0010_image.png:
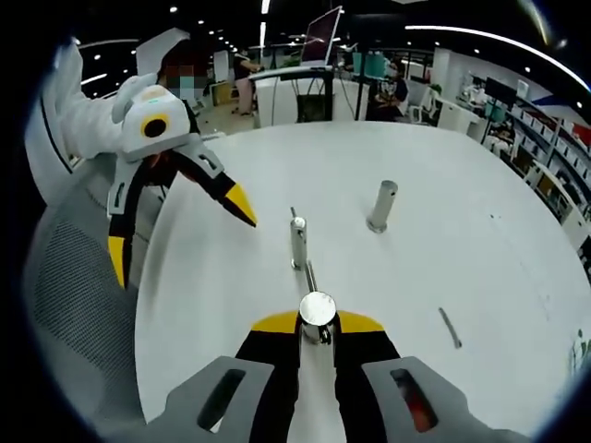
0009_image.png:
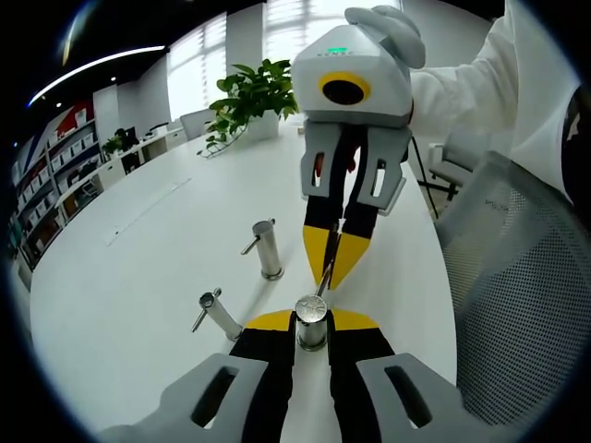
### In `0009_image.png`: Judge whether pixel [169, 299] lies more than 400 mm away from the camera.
No

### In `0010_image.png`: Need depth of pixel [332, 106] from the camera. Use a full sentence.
Pixel [332, 106] has a depth from the camera of 742 mm.

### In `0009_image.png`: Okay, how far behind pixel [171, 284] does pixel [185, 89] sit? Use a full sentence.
Seen from the camera, pixel [185, 89] lies further off than pixel [171, 284] by about 2147 mm.

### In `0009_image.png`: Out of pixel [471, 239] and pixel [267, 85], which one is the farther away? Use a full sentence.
Comparing how far pixel [471, 239] and pixel [267, 85] are from the camera, the farther is pixel [267, 85].

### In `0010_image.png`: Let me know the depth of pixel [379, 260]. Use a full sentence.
The camera sees pixel [379, 260] at a depth of 203 mm.

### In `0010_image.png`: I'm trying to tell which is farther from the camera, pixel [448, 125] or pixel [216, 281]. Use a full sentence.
Between pixel [448, 125] and pixel [216, 281], the greater distance from the camera belongs to pixel [448, 125].

